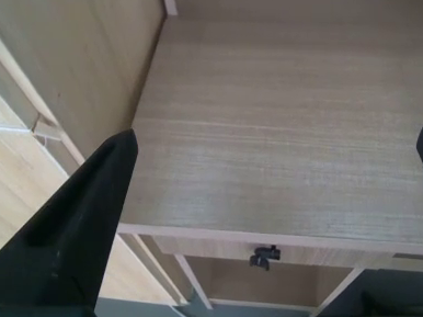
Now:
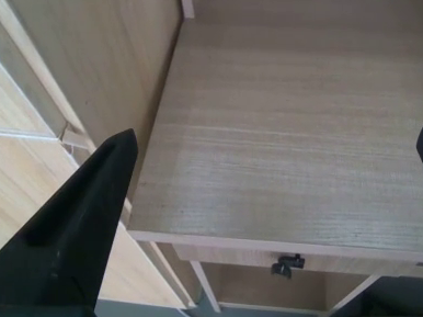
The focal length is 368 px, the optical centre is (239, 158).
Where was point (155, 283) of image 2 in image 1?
[143, 278]
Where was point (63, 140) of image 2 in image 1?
[34, 132]
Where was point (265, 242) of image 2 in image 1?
[244, 234]
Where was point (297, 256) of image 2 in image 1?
[273, 247]
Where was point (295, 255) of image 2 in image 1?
[271, 246]
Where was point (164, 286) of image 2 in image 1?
[153, 282]
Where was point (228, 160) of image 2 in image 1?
[205, 153]
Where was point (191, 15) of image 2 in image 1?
[173, 12]
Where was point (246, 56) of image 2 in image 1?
[226, 52]
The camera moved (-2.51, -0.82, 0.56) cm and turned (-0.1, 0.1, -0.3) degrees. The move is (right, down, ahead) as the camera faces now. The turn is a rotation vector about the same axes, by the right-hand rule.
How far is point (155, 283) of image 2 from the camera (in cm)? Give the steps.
Same point in image 1: (143, 278)
Lens distortion: small
Without the rotation = (143, 278) rotated by (0.1, -0.1, 0.3) degrees = (142, 277)
Disparity in x = 142 - 155 = -13 px
Pixels from centre = 142 - 239 = -97 px
Depth = (focal length × move right - pixels from centre × move ahead) / disparity = (368 × (-2.51) - (-97) × 0.56) / (-13) = (-923.68 - (-54.32)) / (-13) = -869.36 / (-13) = 66.9 cm
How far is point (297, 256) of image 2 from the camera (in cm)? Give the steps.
Same point in image 1: (273, 247)
Lens distortion: small
Without the rotation = (273, 247) rotated by (0.1, -0.1, 0.3) degrees = (272, 246)
Disparity in x = 272 - 297 = -25 px
Pixels from centre = 272 - 239 = 33 px
Depth = (focal length × move right - pixels from centre × move ahead) / disparity = (368 × (-2.51) - 33 × 0.56) / (-25) = (-923.68 - 18.48) / (-25) = -942.16 / (-25) = 37.7 cm
